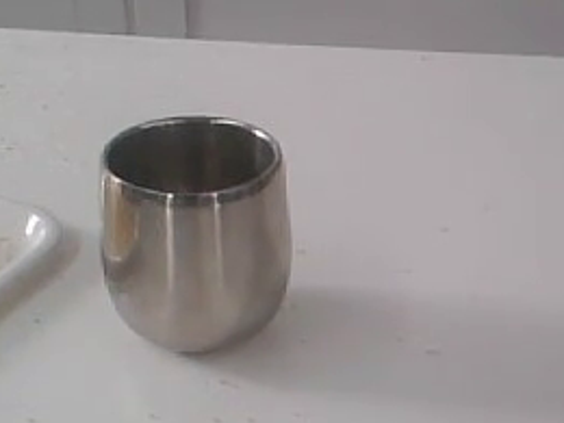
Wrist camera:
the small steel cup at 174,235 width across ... 7.9 cm
